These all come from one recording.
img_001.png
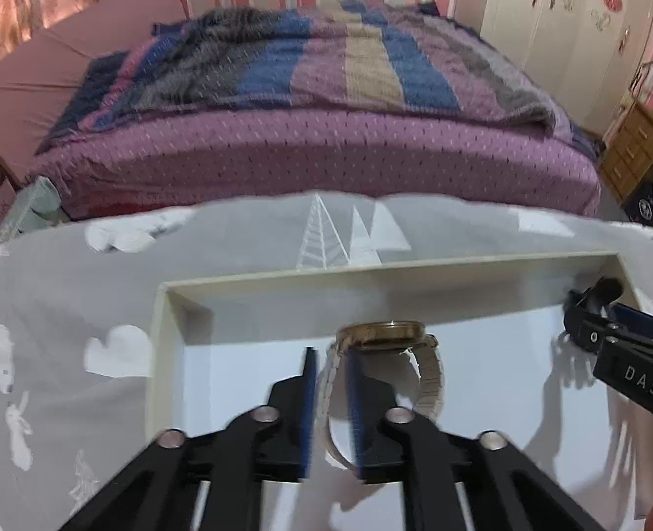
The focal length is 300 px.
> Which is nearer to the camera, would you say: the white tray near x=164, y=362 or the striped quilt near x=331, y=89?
white tray
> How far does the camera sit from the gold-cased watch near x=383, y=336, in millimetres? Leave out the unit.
124
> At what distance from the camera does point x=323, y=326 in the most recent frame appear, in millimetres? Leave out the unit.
158
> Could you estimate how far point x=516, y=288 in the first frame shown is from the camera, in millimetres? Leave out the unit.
157
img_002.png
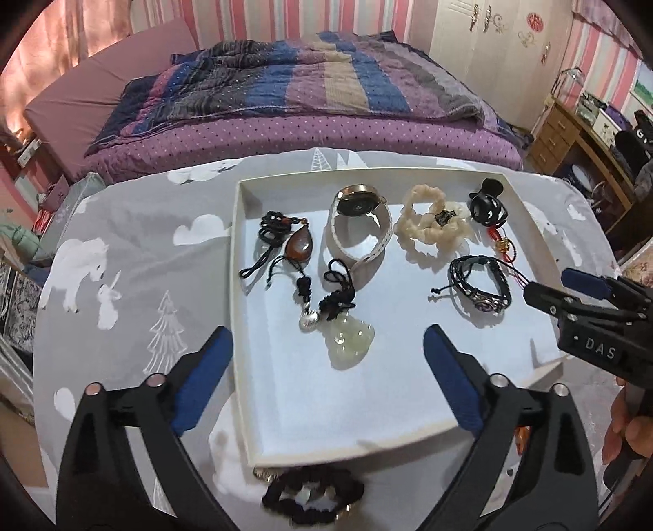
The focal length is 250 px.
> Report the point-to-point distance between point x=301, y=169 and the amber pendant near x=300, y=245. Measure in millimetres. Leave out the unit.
113
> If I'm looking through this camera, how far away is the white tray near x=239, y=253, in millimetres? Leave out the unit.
203
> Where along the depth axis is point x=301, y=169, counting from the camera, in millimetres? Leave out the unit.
281
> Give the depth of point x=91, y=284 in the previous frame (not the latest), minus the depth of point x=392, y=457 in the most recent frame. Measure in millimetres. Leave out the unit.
31
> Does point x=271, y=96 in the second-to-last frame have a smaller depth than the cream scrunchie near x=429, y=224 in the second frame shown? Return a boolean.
False
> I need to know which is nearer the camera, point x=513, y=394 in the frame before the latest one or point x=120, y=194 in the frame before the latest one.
point x=513, y=394 in the frame before the latest one
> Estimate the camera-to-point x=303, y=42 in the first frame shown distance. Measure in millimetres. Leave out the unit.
993
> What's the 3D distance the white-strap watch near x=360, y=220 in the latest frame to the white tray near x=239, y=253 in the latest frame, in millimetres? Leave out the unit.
119
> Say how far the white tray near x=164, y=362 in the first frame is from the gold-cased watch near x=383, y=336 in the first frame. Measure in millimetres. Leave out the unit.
107
